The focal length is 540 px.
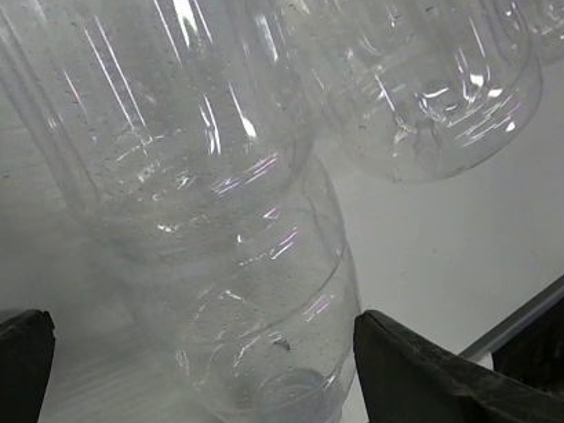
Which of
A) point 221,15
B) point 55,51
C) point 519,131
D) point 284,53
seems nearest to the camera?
point 55,51

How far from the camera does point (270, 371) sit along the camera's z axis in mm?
194

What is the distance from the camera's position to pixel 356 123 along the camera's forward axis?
0.744 feet

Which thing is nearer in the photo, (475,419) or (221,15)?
(475,419)

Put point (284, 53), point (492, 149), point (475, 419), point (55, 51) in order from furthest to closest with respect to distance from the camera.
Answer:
point (492, 149)
point (284, 53)
point (55, 51)
point (475, 419)

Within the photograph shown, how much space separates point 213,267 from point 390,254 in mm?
111

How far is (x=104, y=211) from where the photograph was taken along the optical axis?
15.3cm

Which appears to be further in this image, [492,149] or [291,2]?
[492,149]

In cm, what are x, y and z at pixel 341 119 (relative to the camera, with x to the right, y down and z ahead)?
(2.3, -3.6, 22.0)

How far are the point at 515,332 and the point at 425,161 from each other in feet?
0.616

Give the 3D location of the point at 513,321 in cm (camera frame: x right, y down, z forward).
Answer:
(16.1, 7.8, 38.7)

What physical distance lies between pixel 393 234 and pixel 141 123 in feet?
0.477

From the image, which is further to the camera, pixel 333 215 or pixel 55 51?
pixel 333 215

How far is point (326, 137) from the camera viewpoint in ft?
0.712

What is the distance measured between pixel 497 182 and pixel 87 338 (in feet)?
0.848

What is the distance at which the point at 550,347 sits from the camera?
417mm

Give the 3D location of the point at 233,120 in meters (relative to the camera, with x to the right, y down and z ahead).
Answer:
(-0.016, -0.030, 0.180)

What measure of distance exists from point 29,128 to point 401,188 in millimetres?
174

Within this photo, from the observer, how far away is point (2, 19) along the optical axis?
0.128 m

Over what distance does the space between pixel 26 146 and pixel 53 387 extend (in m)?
0.070

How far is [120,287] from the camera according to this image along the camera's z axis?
0.526ft

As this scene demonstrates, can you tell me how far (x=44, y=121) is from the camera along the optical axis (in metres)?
0.138

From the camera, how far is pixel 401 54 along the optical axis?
0.238 meters
